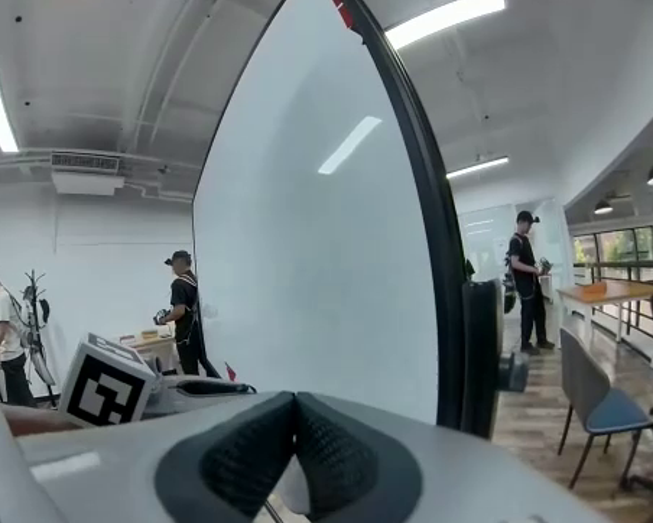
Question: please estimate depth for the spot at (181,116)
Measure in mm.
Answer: approx. 2228 millimeters

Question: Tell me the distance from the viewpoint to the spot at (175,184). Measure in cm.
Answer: approx. 275 centimeters

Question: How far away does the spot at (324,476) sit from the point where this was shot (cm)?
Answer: approx. 7 centimeters

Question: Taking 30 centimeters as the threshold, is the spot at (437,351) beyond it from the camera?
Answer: nope

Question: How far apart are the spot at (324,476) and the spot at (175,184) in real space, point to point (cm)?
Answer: approx. 372 centimeters

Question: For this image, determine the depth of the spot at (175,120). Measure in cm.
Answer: approx. 224 centimeters

